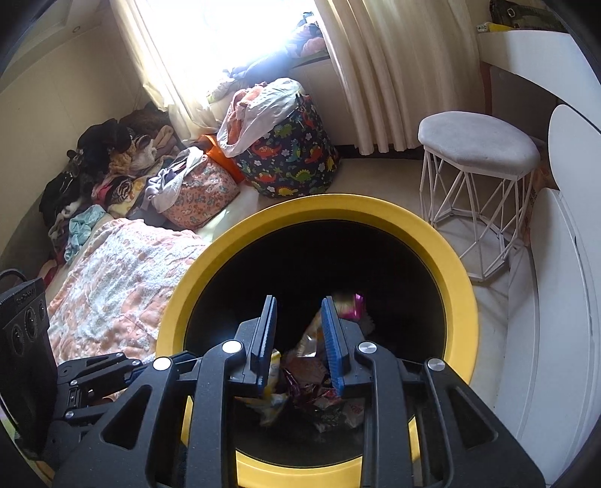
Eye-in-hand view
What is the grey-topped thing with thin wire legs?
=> It is a padded stool.
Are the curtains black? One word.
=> No
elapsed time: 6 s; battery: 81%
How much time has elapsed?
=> The elapsed time is 6 s.
So how far away from us is the point at [431, 372] in this picture in inches?
=> 2.5 inches, roughly.
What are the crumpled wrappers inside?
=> They are inside a black bin with a yellow rim.
Which one is deeper in the image, the spot at [113, 278] or the dinosaur-print basket at [293, 150]?
=> The dinosaur-print basket is farther.
Looking at this photo, what's the depth of the point at [345, 231] in inches?
=> Estimated at 9.3 inches.
